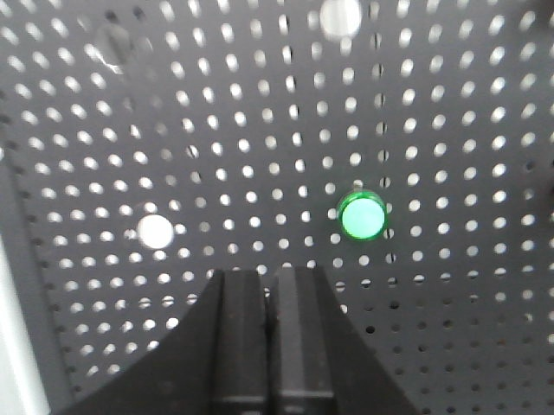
Tell me the distance from the viewpoint to point (113,195).
Answer: 0.270 meters.
the depth at point (550,109)?
Answer: 0.238 meters.
Distance of point (365,61) relative to point (431,29)?
Answer: 0.038 meters.
Quick one: point (431,29) nearer the lens than point (341,388)?
Answer: No.
